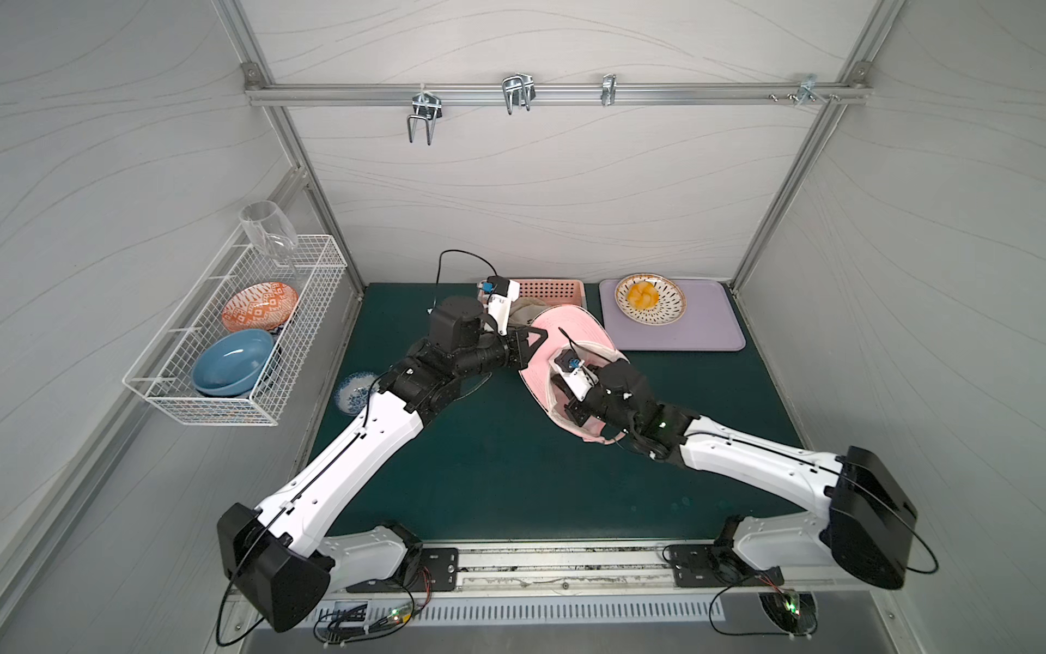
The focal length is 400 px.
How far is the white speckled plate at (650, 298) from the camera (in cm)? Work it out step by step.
Physical size ≈ 20.1 cm
Edge pixels: (615, 298), (685, 298)
Size in the image = 685 − 615 = 70 px
Depth = focal length × physical size ÷ size in the image = 400 × 20.1 ÷ 70 = 114.9 cm
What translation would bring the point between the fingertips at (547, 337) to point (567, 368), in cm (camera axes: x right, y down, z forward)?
3.1, 4.9, -4.1
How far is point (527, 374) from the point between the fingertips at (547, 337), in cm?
7.6
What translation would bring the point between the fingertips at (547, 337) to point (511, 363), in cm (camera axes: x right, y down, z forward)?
-6.0, 3.8, -7.2
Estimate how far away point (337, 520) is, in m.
0.45
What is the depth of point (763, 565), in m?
0.61
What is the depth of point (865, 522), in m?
0.41
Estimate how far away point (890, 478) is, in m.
0.46
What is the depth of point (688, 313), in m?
1.13
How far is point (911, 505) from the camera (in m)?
0.46
